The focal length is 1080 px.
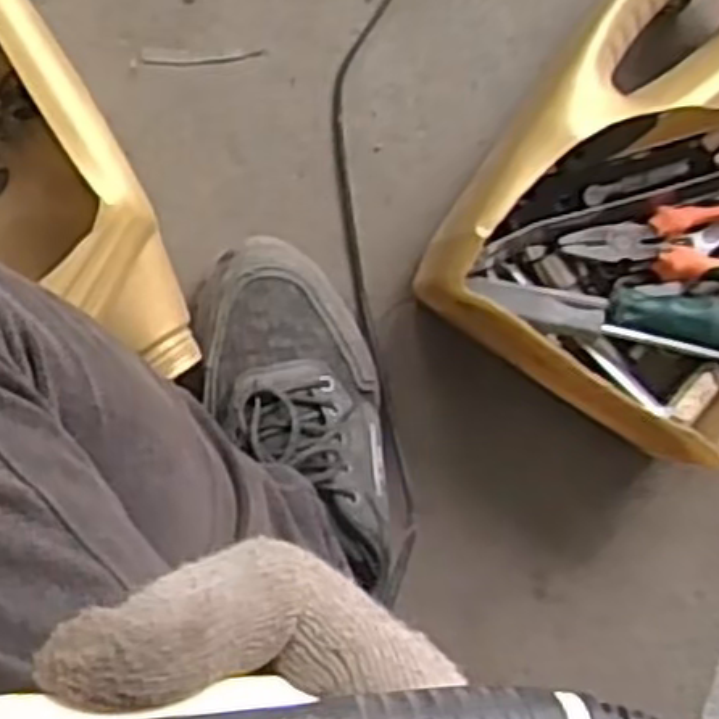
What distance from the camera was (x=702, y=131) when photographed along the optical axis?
2.347 ft

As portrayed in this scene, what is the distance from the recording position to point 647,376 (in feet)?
2.408

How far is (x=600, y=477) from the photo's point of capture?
751mm

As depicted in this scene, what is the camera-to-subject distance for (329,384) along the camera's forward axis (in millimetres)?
633

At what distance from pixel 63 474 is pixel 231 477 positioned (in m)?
0.162

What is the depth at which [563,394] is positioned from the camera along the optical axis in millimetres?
679

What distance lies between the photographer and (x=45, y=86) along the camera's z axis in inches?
22.04

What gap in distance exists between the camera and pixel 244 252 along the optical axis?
65.0 centimetres

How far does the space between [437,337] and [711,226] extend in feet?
0.604

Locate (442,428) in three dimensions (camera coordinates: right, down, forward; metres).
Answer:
(0.050, 0.044, 0.709)

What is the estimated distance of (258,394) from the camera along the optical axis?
0.615 meters

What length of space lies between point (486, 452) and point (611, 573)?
0.393ft

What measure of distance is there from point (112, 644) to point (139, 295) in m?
0.412

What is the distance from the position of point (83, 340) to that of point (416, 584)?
409mm

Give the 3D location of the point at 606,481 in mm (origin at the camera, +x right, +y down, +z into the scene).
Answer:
(158, 81, 753)

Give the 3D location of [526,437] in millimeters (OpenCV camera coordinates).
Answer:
(104, 51, 728)

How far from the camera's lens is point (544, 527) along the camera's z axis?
735 mm

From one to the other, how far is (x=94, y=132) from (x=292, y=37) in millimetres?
164
